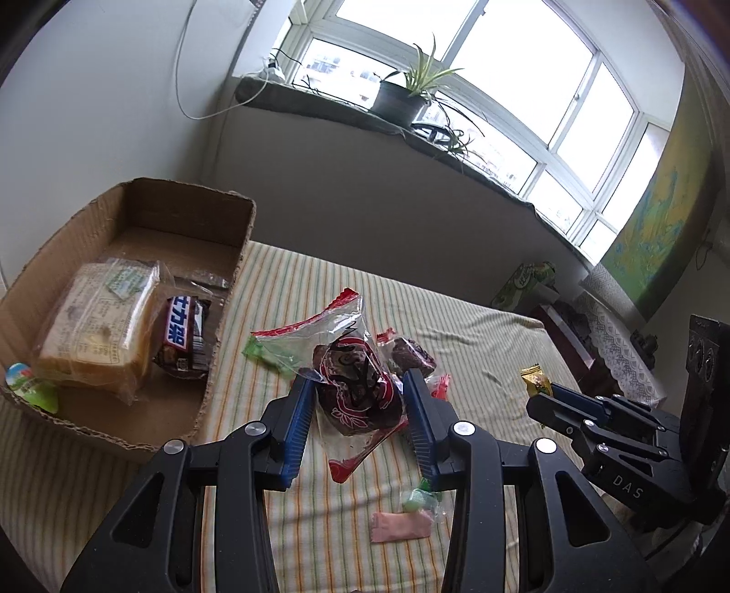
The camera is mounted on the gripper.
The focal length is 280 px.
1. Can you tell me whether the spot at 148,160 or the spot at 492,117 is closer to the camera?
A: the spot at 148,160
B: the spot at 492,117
A
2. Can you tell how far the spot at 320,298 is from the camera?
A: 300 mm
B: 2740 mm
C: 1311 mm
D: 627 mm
A
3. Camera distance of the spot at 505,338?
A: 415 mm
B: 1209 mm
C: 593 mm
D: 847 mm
A
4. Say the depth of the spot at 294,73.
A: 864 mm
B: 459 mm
A
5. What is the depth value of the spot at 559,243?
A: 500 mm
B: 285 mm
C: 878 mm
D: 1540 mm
C
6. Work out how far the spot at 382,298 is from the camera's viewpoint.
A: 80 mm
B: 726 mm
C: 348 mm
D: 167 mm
C
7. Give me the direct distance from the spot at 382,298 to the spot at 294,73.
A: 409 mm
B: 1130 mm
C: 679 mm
B
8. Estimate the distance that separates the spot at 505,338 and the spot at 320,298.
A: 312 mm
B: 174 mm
A
